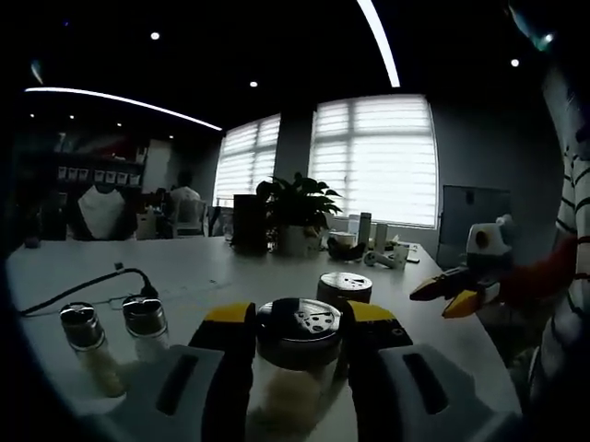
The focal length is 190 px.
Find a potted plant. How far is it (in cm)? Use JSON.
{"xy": [298, 204], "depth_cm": 83.6}
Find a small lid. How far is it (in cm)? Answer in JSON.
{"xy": [298, 329], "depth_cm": 9.2}
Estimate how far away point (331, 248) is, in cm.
83.4
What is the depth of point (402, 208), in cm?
209.0
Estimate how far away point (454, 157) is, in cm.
169.0
